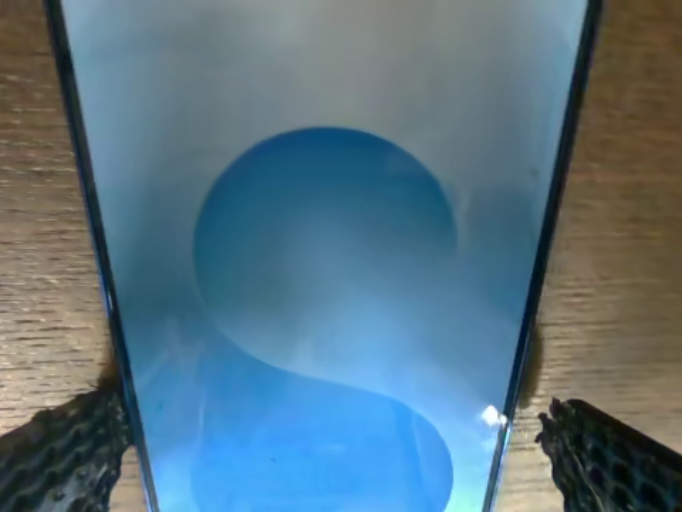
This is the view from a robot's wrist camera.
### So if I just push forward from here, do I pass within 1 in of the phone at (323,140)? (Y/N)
N.

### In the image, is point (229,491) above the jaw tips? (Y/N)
N.

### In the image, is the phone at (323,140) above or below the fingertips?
Above.

